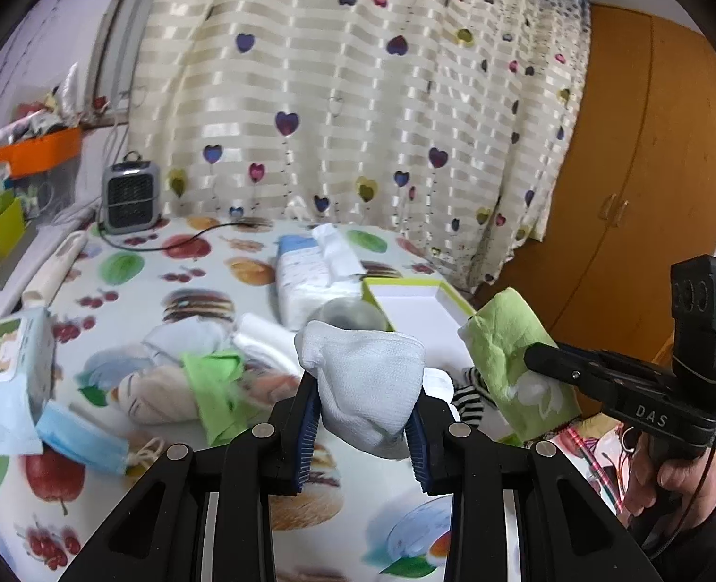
**Camera-to-spot at pixel <147, 207> range?**
approx. 0.420 meters

**I'm trying to figure out if the spot at pixel <230, 426> or the spot at pixel <476, 192> is closer to the camera. Which?**
the spot at pixel <230, 426>

**What is the depth value of the spot at pixel <463, 160>?**
approx. 0.828 meters

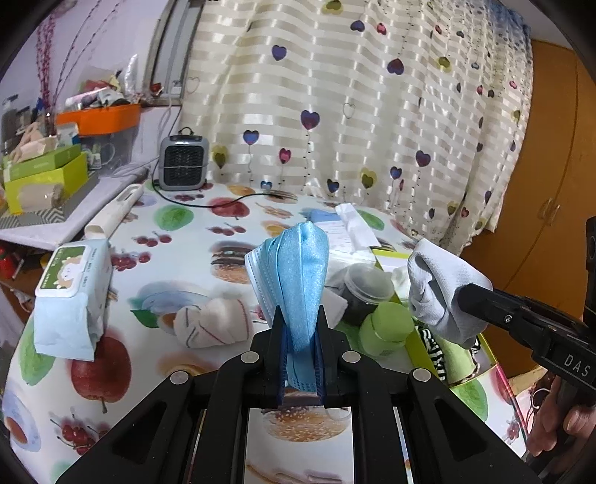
**Camera-to-spot at pixel <407, 247> range?**
approx. 0.531 meters

**I'm trying to figure out if the spot at pixel <243, 70> or the spot at pixel <179, 228> is closer to the camera. Which?**
the spot at pixel <179, 228>

**What is the depth value of the spot at pixel <142, 357>?**
approx. 0.181 meters

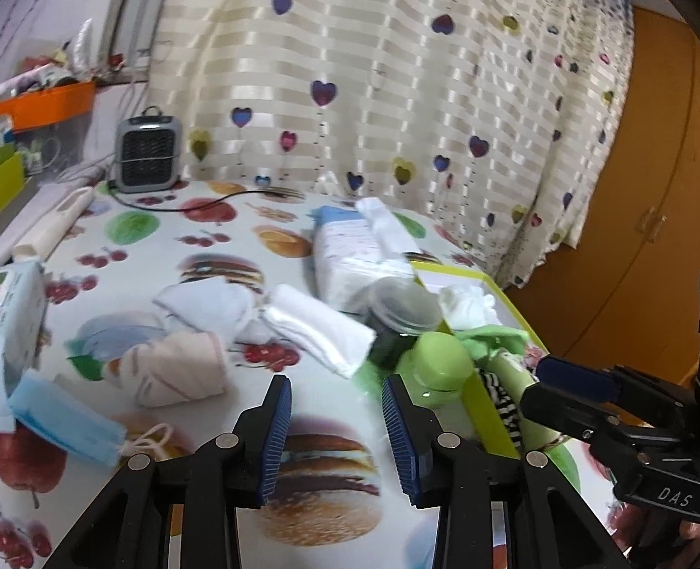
**Camera-to-spot at pixel <205, 452> range?**
approx. 0.066 meters

**I'm trying to figure out if the spot at pixel <309, 209> or the spot at pixel <209, 284> is closer to the camera. Which?**
the spot at pixel <209, 284>

**What is the depth value of the spot at pixel <174, 211>?**
approx. 0.391 meters

